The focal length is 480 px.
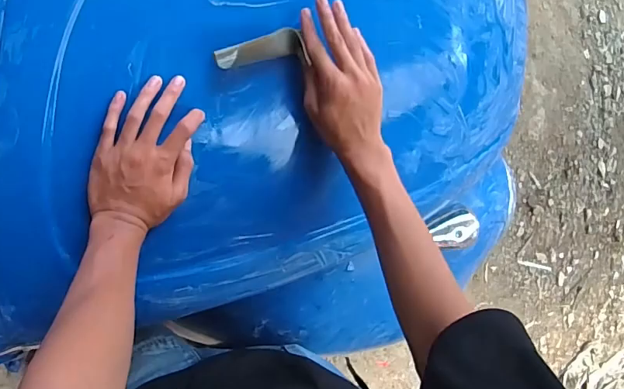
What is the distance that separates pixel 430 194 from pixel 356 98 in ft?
0.888

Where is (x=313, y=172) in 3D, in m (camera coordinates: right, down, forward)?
(0.002, -0.026, 0.567)

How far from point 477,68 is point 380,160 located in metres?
0.295

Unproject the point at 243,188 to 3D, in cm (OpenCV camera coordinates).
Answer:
(-7.6, -0.6, 52.7)

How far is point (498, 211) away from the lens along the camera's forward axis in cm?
94.6

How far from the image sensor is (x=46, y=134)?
0.408 metres

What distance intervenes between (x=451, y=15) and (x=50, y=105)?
0.531 m

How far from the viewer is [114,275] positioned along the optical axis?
364 mm

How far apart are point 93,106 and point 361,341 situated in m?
0.643

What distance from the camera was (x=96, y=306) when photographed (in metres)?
0.319

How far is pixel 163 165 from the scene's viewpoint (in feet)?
1.443

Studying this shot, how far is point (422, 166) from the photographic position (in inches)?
25.99

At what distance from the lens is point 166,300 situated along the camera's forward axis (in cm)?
53.0

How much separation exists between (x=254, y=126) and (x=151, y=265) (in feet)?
0.629

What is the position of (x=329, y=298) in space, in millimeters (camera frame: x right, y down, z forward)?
(31, 170, 772)

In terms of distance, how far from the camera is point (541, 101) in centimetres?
172.5

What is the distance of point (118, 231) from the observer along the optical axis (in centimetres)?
41.6

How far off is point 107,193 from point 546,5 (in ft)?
6.162
